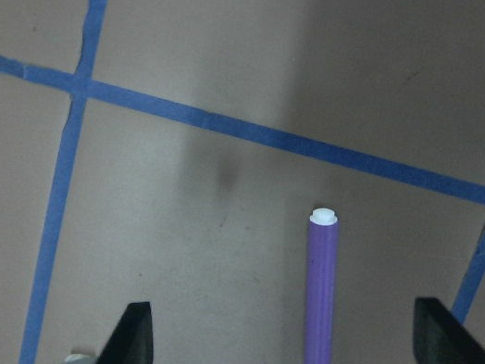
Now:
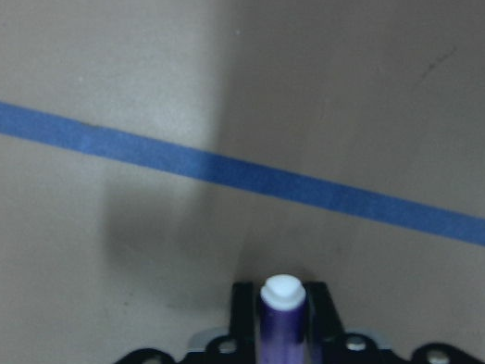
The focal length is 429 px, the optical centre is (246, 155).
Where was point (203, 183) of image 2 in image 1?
[271, 148]
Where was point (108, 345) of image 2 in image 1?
[208, 253]
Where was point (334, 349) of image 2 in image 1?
on the gripper
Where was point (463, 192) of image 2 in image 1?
[433, 158]
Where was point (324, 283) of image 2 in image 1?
[345, 215]
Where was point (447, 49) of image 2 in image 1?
[417, 69]
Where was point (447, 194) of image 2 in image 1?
[423, 159]
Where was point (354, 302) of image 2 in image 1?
[365, 231]
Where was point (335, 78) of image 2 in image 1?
[350, 86]
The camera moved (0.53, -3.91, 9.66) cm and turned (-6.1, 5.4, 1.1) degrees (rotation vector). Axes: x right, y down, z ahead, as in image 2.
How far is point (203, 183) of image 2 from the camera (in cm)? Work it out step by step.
Same point in image 1: (271, 148)
Lens distortion: small
Corrected for the turn = (271, 148) rotated by (6.1, -5.4, -1.1) degrees = (230, 102)
Disparity in y = 102 - 183 = -81 px
Pixels from centre = 102 - 155 = -53 px
Depth = (focal length * move down - pixels from centre * move ahead) / disparity = (429 * (-3.91) - (-53) * 9.66) / (-81) = (-1677.39 - (-511.98)) / (-81) = -1165.41 / (-81) = 14.4 cm
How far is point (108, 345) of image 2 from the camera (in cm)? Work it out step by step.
Same point in image 1: (208, 253)
Lens distortion: small
Corrected for the turn = (208, 253) rotated by (6.1, -5.4, -1.1) degrees = (169, 208)
Disparity in y = 208 - 345 = -137 px
Pixels from centre = 208 - 155 = 53 px
Depth = (focal length * move down - pixels from centre * move ahead) / disparity = (429 * (-3.91) - 53 * 9.66) / (-137) = (-1677.39 - 511.98) / (-137) = -2189.37 / (-137) = 16.0 cm
